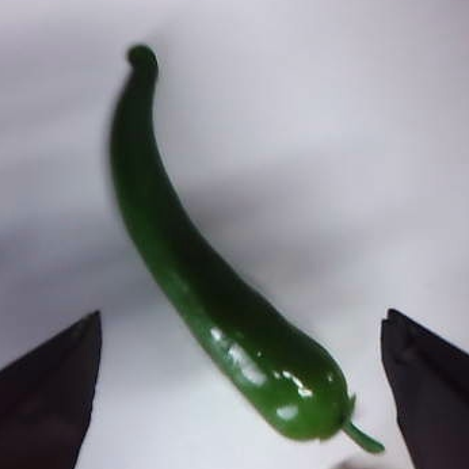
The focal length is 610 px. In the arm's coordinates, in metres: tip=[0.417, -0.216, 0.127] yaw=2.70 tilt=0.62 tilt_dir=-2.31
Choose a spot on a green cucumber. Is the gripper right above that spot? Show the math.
Green cucumber: at (208, 269)
Where the gripper would land: (192, 342)
Gap right in the picture ≈ 0.004 m
Gap up in the picture ≈ 0.024 m
Picture right, in the arm's axes = (cos(yaw), sin(yaw)) = (cos(2.70), sin(2.70)) = (-0.904, 0.427)
Picture up, in the arm's axes = (-sin(yaw), cos(yaw)) = (-0.427, -0.904)
Move = gap right × picture right + gap up × picture up = 0.004 × (-0.904, 0.427) + 0.024 × (-0.427, -0.904) = (-0.014, -0.020) m
Goal = tip + move = (0.417, -0.216) + (-0.014, -0.020) = (0.403, -0.236) m
Distance to move = √((-0.014)² + (-0.020)²) = 0.024 m
Lined up (within 0.02 m)? 0.024 ≥ 0.02, so no
